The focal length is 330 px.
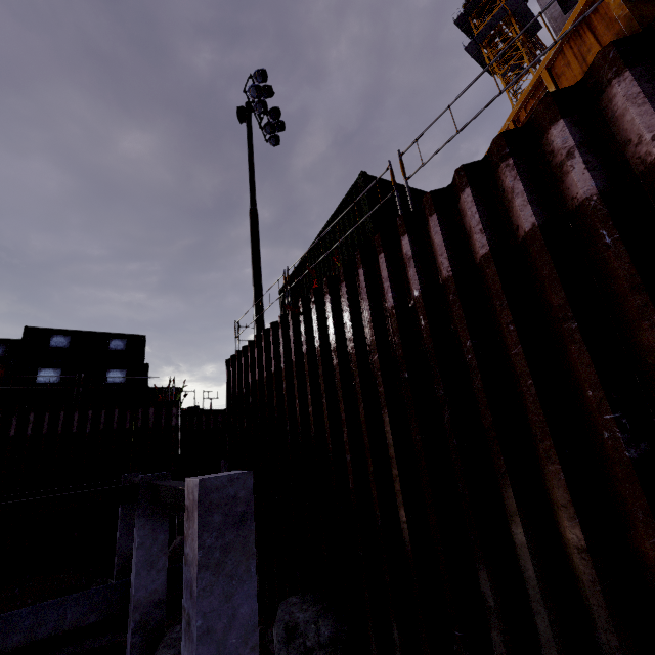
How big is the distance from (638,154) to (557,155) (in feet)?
2.07

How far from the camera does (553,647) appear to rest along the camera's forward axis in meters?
2.79

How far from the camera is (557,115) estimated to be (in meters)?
3.16

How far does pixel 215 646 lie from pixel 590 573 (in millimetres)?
3373

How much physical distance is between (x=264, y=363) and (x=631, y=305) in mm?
7048

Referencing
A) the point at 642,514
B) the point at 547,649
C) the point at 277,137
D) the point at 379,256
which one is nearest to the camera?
the point at 642,514

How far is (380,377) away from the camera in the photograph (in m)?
4.82

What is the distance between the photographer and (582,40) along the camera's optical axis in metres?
4.07

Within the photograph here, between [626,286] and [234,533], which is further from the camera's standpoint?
[234,533]

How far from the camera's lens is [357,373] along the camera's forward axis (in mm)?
5254

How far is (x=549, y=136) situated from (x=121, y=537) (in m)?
14.4

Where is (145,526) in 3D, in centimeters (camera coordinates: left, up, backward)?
(391, -428, -704)

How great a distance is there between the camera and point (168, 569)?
28.7ft

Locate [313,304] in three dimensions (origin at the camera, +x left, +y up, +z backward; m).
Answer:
(0.28, 0.46, -6.58)

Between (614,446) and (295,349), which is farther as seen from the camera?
(295,349)

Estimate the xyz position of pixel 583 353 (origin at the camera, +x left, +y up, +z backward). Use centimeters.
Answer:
(-220, -22, -281)

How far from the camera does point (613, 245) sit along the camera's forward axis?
2.71m

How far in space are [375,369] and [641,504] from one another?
3159 millimetres

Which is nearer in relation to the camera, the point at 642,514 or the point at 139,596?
the point at 642,514

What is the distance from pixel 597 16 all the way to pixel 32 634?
14.2 meters

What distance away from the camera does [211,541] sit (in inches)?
132

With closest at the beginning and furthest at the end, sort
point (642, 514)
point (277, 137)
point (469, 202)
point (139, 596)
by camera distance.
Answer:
point (642, 514), point (469, 202), point (139, 596), point (277, 137)

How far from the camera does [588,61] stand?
4.02 meters
